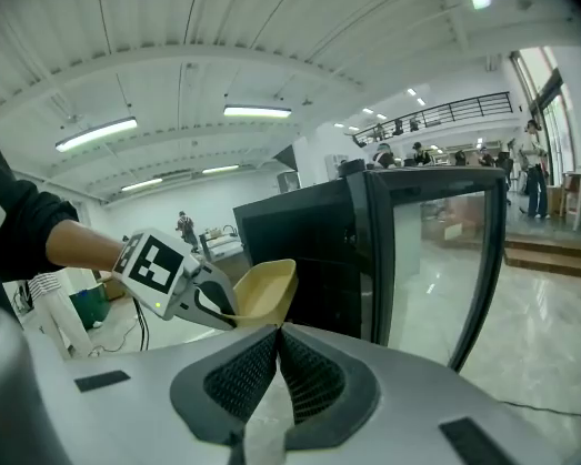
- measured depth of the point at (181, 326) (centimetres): 155
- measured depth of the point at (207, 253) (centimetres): 143
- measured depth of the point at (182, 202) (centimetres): 445
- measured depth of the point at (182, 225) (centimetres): 401
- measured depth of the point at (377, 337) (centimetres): 19
